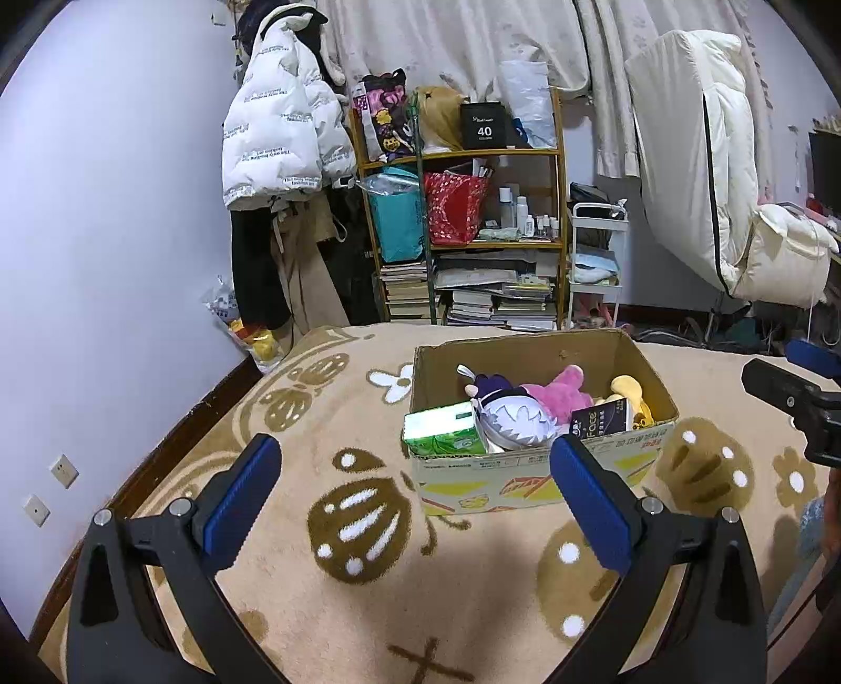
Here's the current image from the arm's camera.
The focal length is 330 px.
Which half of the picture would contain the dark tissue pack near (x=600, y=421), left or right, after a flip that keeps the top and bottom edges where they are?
left
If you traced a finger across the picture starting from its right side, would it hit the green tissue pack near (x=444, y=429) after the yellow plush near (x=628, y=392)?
yes
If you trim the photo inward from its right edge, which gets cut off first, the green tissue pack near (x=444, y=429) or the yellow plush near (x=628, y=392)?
the yellow plush
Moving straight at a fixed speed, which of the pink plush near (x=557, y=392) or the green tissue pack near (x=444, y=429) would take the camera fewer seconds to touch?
the green tissue pack
